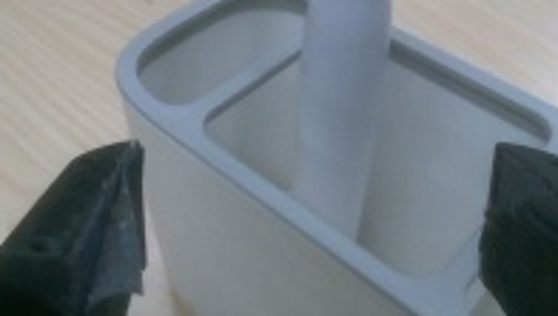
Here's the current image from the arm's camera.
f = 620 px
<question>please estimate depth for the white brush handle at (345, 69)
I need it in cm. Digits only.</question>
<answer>16.3</answer>
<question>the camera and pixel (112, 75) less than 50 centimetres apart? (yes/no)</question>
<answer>yes</answer>
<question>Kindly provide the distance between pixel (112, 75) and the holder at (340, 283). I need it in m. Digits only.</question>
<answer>0.232</answer>
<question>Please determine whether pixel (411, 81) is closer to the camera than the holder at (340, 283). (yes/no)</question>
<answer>no</answer>
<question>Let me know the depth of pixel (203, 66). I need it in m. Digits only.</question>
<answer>0.205</answer>
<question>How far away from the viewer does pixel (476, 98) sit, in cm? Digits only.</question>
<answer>18.2</answer>
